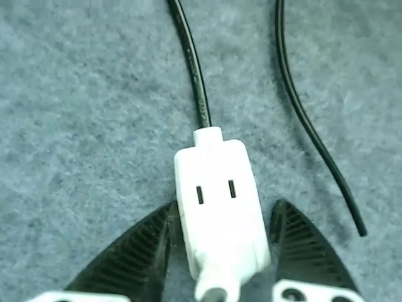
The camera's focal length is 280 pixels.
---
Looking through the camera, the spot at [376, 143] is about 12.4 centimetres away.
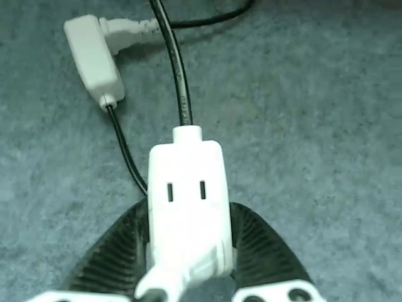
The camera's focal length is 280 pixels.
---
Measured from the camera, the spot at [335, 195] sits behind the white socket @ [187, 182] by 7.5 centimetres.
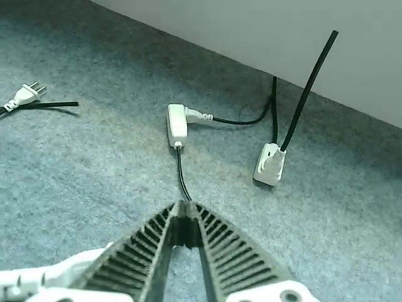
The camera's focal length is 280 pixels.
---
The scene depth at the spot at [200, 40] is 46.8 centimetres.
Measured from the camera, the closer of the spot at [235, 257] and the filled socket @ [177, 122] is the spot at [235, 257].
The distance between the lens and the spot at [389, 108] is 43.1 centimetres.
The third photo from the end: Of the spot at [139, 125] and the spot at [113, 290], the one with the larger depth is the spot at [139, 125].
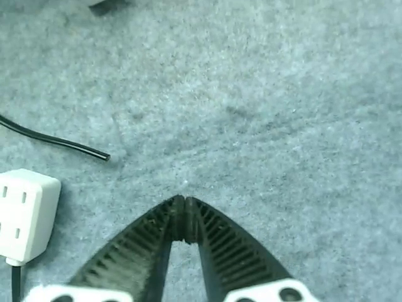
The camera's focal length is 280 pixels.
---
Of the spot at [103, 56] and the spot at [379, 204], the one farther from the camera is the spot at [103, 56].
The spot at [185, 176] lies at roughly 17.5 centimetres from the camera.
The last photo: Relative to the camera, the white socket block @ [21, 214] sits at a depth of 16.0 centimetres.
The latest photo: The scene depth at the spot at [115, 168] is 18.0 centimetres.
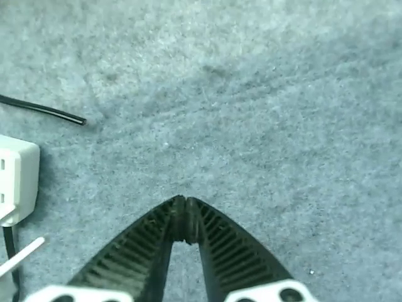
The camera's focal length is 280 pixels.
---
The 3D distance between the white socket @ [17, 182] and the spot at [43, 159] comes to 2.5 centimetres.
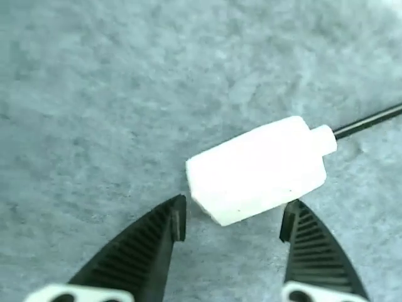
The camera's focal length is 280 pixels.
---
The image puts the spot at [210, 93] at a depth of 11.1 centimetres.
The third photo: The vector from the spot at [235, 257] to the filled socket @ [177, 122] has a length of 28.1 centimetres.
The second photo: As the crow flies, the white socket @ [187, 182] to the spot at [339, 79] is 15.3 centimetres.
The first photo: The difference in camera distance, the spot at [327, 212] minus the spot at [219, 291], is 4.2 centimetres.
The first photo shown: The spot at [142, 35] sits 12.5 centimetres from the camera.
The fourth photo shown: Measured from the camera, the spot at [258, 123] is 17.1 centimetres away.
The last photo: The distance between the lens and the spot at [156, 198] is 13.7 centimetres.
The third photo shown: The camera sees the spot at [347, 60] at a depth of 39.5 centimetres.
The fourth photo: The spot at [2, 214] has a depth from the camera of 16.1 centimetres.
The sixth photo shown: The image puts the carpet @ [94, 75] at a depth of 10.5 centimetres.
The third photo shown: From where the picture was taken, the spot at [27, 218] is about 29.3 centimetres away.
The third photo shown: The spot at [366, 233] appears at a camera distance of 34.0 centimetres.
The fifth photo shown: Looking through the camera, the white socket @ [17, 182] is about 16.0 centimetres away.
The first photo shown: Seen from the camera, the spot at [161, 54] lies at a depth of 12.4 centimetres.
